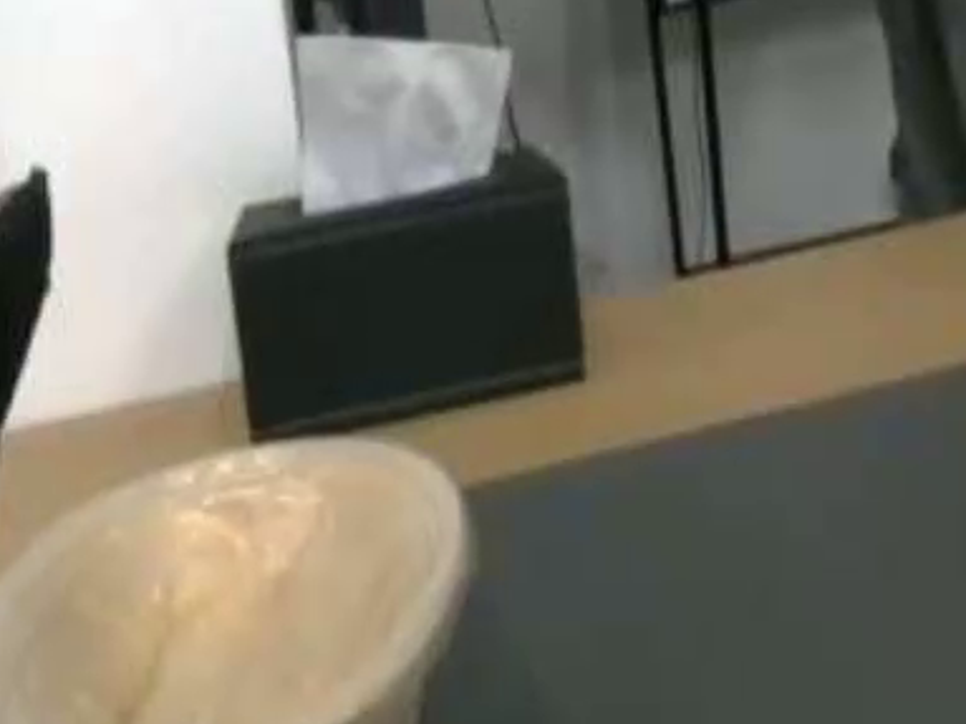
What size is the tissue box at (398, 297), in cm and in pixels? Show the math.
True size ≈ 19.6 cm
Edges: (237, 332), (572, 260)
Size in the image = sqrt((572 - 237)^2 + (332 - 260)^2) = 343 px
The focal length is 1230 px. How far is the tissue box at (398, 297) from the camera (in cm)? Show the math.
Depth = focal length * true size / size in the image = 1230 * 19.6 / 343 = 70.3 cm
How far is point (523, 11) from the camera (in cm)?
294.9
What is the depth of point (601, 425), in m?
0.661
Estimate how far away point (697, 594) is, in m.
0.485
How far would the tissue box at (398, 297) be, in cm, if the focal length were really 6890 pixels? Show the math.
Depth = focal length * true size / size in the image = 6890 * 19.6 / 343 = 393.7 cm
